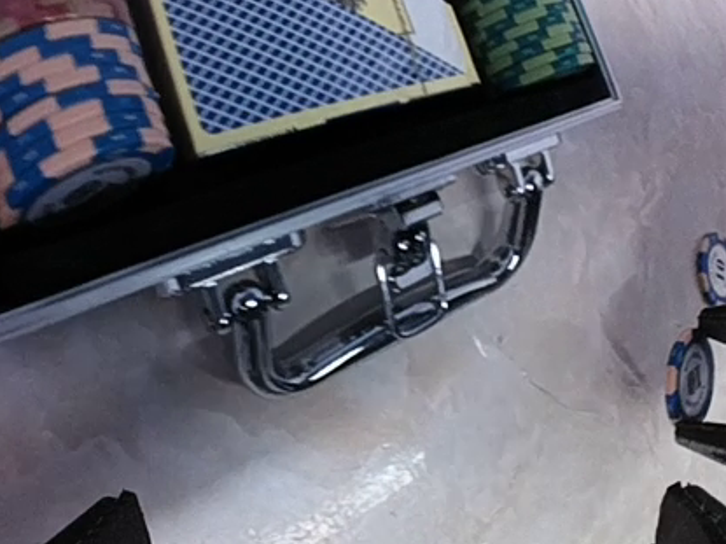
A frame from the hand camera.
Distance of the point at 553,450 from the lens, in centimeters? 20.9 cm.
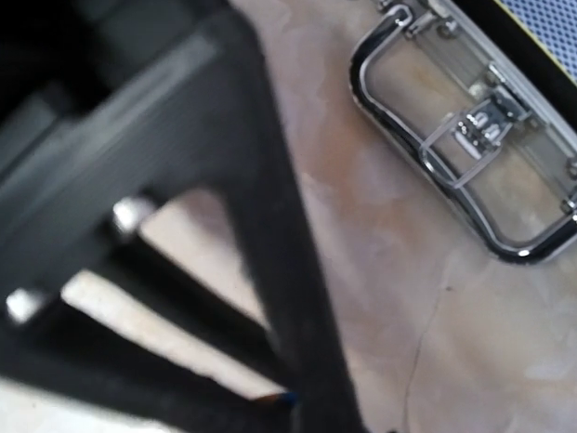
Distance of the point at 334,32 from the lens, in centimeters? 18.4 cm.
